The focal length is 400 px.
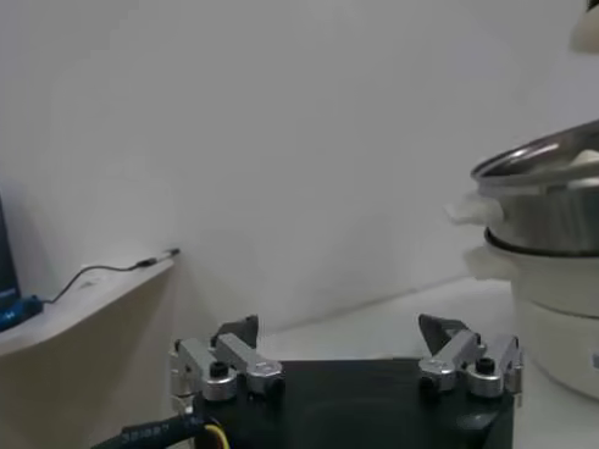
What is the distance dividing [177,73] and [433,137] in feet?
1.573

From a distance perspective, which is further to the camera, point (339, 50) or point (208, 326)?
point (208, 326)

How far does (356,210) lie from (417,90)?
234 millimetres

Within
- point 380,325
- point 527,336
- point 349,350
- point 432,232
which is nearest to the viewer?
point 527,336

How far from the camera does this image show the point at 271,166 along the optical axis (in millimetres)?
754

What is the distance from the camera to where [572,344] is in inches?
12.99

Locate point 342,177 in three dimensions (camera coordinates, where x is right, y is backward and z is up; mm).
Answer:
(79, -738, 86)

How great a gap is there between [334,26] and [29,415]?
1.058 metres

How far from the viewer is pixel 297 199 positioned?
0.758m

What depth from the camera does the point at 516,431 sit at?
13.52 inches

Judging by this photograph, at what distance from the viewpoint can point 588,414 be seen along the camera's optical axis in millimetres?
331

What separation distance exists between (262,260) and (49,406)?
2.020 ft

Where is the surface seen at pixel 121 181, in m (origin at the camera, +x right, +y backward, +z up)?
(-0.349, -0.804, 0.085)

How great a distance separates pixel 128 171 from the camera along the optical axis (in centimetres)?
79.9

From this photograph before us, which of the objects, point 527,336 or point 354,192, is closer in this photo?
point 527,336

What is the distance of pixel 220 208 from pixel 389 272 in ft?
1.138

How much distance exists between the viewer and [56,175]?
2.702 ft

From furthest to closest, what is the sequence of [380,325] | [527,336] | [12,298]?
[12,298] → [380,325] → [527,336]

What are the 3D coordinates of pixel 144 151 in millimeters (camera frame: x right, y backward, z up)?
(-297, -787, 139)

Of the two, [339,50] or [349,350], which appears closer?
[349,350]

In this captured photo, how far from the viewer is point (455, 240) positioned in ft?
2.390

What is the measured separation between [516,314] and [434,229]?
1.090 ft

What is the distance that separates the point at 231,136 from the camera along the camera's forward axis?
2.480 feet
